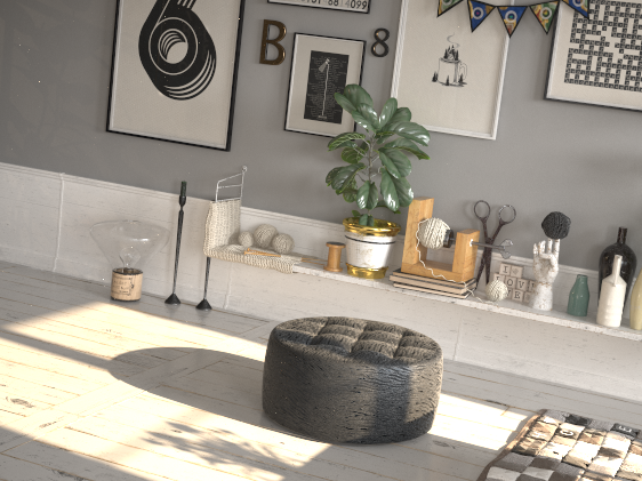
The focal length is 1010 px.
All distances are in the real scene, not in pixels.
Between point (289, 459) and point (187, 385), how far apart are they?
2.81 feet

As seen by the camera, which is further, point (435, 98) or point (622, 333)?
point (435, 98)

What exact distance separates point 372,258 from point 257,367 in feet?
2.63

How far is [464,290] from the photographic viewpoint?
4921mm

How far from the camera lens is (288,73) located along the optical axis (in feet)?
18.0

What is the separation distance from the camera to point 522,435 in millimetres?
4156

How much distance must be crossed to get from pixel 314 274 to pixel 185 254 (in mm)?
1005

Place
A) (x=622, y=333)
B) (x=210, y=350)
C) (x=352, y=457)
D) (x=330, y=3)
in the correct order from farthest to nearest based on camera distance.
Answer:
(x=330, y=3), (x=210, y=350), (x=622, y=333), (x=352, y=457)

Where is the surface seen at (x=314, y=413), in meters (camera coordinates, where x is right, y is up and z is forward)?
(-0.02, -0.66, 3.88)

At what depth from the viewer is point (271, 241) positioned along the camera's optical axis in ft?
18.1

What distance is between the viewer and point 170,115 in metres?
5.81

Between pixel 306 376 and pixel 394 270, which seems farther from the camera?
pixel 394 270

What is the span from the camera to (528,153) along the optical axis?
4.97m

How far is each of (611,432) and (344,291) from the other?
5.72 feet

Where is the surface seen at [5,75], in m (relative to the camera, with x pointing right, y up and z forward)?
(-1.89, 0.99, 6.30)

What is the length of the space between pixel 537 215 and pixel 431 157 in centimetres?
63

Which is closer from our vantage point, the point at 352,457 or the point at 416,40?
the point at 352,457

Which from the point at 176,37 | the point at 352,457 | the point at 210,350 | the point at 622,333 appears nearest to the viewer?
the point at 352,457

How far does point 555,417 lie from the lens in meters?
4.40

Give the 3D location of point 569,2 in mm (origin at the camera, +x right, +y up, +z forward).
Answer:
(1196, 1148, 4763)

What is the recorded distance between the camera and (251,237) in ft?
18.2

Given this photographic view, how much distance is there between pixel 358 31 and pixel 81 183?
1957 millimetres

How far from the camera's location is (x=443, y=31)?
5.06m
